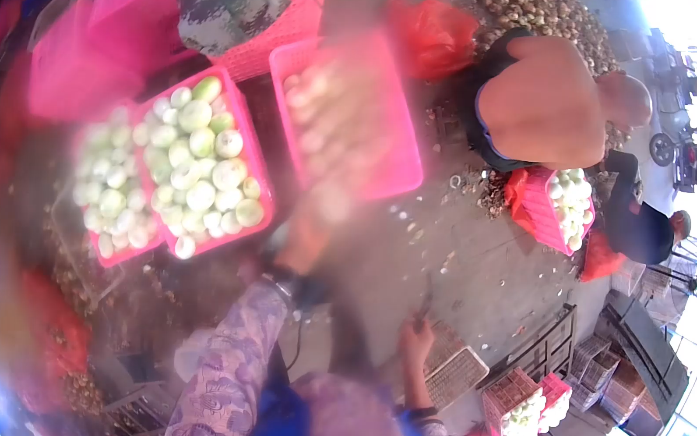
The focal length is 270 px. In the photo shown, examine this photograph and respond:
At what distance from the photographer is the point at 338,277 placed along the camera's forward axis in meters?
1.102

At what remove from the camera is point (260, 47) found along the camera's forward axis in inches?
27.74

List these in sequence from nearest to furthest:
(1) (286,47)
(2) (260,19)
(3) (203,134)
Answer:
(2) (260,19), (3) (203,134), (1) (286,47)

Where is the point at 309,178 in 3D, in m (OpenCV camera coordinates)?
(-0.139, -0.141, 0.959)

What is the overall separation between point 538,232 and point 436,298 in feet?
2.319

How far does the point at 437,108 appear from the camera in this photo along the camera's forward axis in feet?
3.492

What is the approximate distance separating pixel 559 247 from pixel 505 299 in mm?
465

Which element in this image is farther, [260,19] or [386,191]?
[386,191]

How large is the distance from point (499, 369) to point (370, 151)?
166.1 centimetres

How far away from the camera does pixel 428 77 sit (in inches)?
38.38

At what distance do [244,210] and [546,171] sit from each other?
4.290ft

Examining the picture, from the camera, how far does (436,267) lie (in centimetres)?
129.0

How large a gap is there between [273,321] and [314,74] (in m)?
0.808

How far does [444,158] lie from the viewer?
1155 millimetres

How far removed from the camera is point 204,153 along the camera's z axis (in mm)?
647

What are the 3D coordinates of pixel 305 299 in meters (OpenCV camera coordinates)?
(-0.198, 0.375, 1.193)

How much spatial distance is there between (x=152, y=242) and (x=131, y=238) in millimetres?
80

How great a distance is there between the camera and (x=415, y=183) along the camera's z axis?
113.4cm

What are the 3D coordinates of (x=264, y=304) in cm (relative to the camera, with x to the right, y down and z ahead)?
(-13.4, 13.7, 40.0)

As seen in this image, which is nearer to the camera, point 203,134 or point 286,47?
point 203,134

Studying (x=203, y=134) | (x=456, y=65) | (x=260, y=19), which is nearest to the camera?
(x=260, y=19)

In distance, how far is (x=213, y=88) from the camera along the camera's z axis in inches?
26.16
